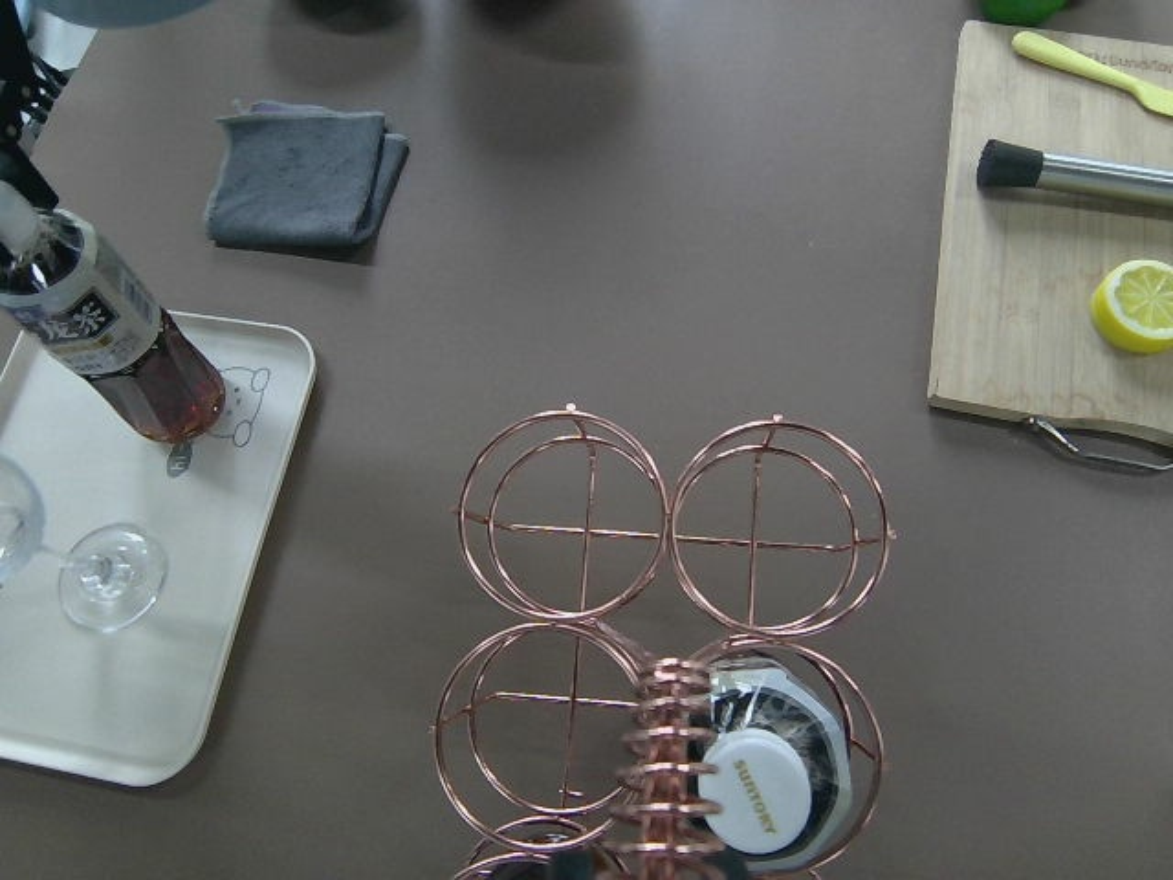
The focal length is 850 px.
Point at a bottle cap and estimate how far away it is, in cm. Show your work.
Location: (19, 215)
Edge pixels: (20, 193), (20, 253)
Apparent span = 253 − 193 = 60 px
True span ≈ 2.8 cm
Distance = focal length × true span / apparent span = 850 × 2.8 / 60 = 39.7 cm
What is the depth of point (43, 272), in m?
0.414
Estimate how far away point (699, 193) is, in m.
0.631
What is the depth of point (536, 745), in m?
0.499
